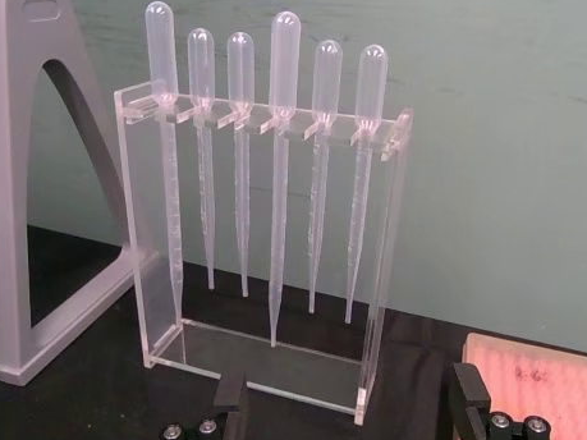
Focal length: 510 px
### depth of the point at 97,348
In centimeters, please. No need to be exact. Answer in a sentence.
From the viewpoint of this photo, the point at 97,348 is 38 centimeters away.

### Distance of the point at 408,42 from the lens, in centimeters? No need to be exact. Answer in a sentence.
The point at 408,42 lies at roughly 55 centimeters from the camera.

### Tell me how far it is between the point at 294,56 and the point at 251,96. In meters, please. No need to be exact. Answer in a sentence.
The actual distance between the point at 294,56 and the point at 251,96 is close to 0.03 meters.

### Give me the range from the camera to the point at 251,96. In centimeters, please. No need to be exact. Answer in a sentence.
From the lens, the point at 251,96 is about 26 centimeters away.

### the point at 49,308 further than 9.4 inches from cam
Yes.

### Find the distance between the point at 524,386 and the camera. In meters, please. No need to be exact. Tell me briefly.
The depth of the point at 524,386 is 0.24 meters.

